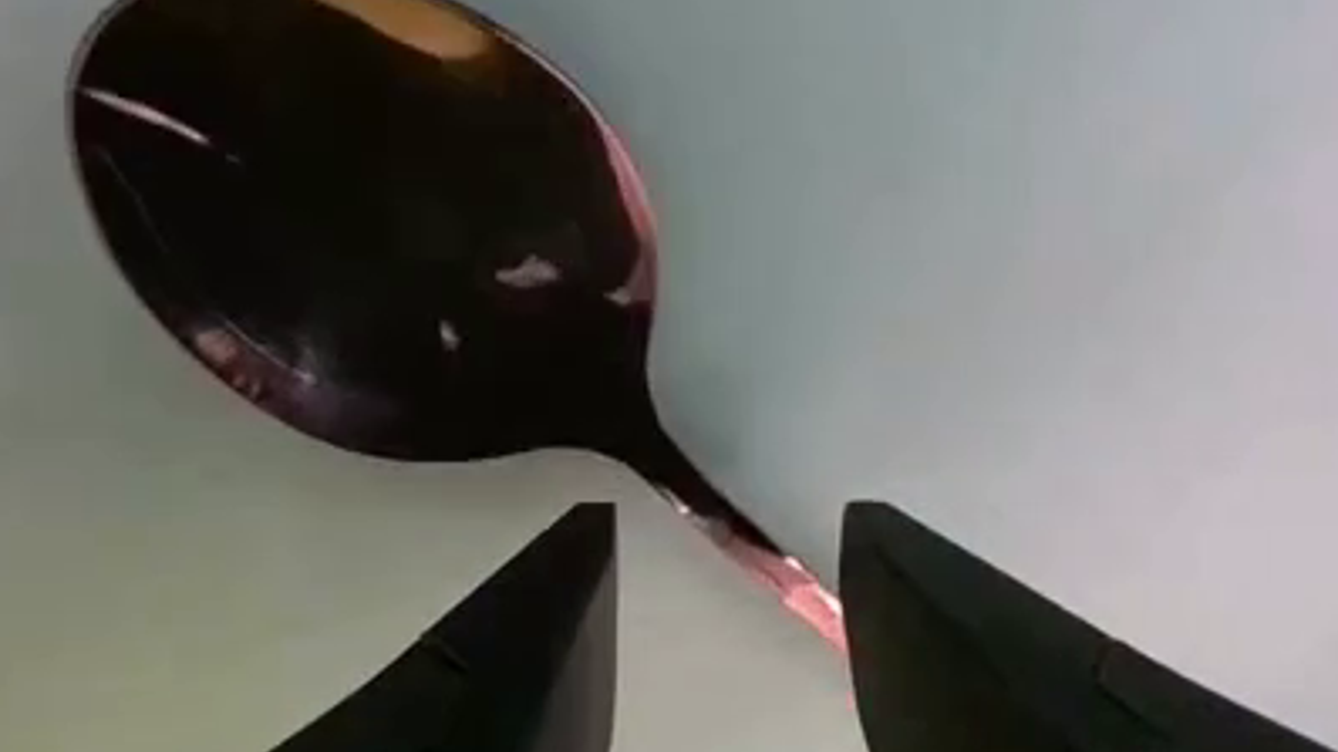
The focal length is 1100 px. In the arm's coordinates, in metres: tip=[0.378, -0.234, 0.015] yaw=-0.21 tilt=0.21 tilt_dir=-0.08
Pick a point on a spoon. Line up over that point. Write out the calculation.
Spoon: at (362, 180)
Where the gripper would land: (712, 496)
Gap right in the picture ~ -0.035 m
Gap up in the picture ~ 0.036 m
Picture right, in the arm's axes = (cos(yaw), sin(yaw)) = (cos(-0.21), sin(-0.21)) = (0.978, -0.208)
Picture up, in the arm's axes = (-sin(yaw), cos(yaw)) = (0.208, 0.978)
Move = gap right * picture right + gap up * picture up = -0.035 * (0.978, -0.208) + 0.036 * (0.208, 0.978) = (-0.027, 0.042) m
Target = tip + move = (0.378, -0.234) + (-0.027, 0.042) = (0.351, -0.192) m
Distance to move = sqrt((-0.027)**2 + 0.042**2) = 0.050 m
Lined up before the move (within 0.02 m)? 0.050 >= 0.02, so no
